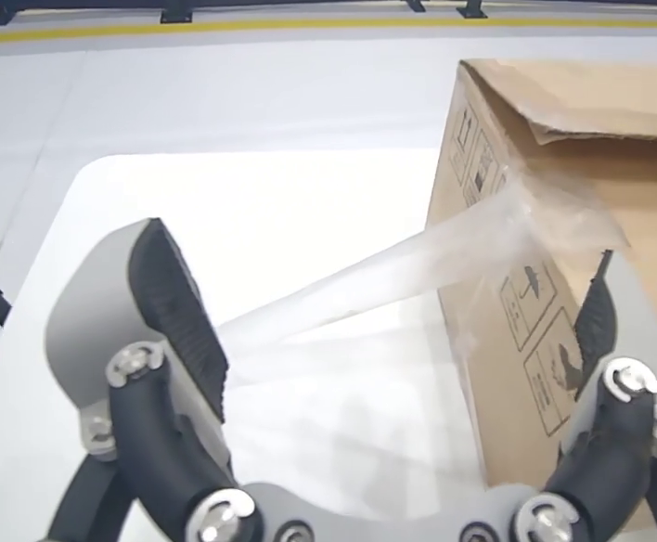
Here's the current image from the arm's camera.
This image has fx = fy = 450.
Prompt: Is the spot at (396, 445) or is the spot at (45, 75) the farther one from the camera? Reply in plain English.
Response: Of the spot at (396, 445) and the spot at (45, 75), the one with the larger depth is the spot at (45, 75).

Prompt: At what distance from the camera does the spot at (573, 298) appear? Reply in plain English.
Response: The spot at (573, 298) is at a depth of 5.8in.

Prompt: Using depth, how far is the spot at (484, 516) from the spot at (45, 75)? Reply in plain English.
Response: The 3D distance between the spot at (484, 516) and the spot at (45, 75) comes to 83.6in.

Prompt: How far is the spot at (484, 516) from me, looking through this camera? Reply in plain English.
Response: The estimated depth of the spot at (484, 516) from the camera is 2.4in.

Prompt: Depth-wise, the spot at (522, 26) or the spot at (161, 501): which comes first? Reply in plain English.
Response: Comparing how far the spot at (522, 26) and the spot at (161, 501) are from the camera, the nearer is the spot at (161, 501).

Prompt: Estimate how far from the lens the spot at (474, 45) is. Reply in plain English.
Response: The camera is separated from the spot at (474, 45) by 76.4in.

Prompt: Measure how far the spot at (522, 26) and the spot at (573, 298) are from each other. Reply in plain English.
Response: From the spot at (522, 26) to the spot at (573, 298) it is 96.4in.

